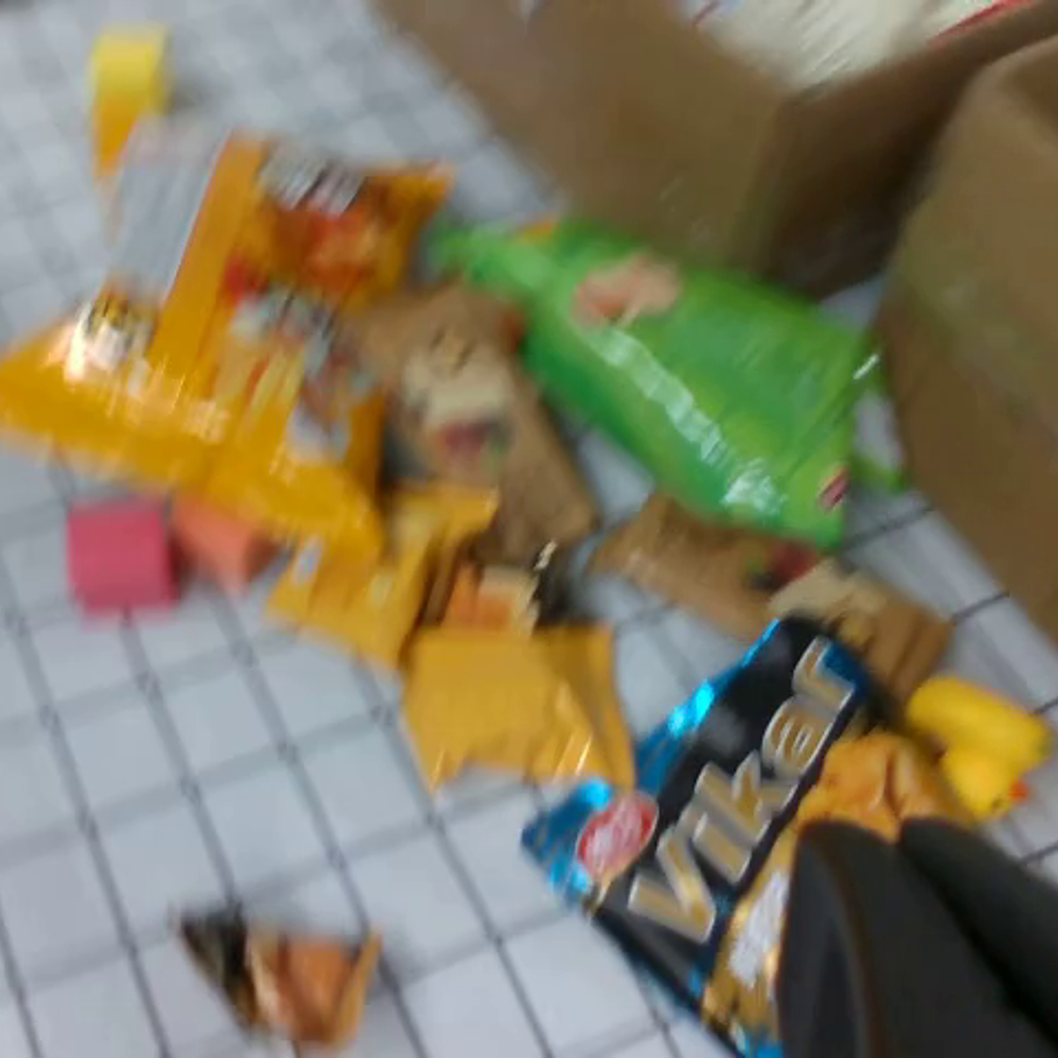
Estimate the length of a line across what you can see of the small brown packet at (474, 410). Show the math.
Actual span ≈ 11.4 cm
Edge pixels: (415, 293), (543, 544)
Apparent span = sqrt((543 - 415)^2 + (544 - 293)^2) = 282 px
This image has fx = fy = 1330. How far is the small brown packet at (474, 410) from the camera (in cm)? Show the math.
Depth = focal length * actual span / apparent span = 1330 * 11.4 / 282 = 53.8 cm
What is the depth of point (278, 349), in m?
0.529
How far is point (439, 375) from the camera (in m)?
0.534
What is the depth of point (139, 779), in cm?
51.1
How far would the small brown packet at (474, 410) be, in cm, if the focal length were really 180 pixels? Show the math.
Depth = focal length * actual span / apparent span = 180 * 11.4 / 282 = 7.3 cm
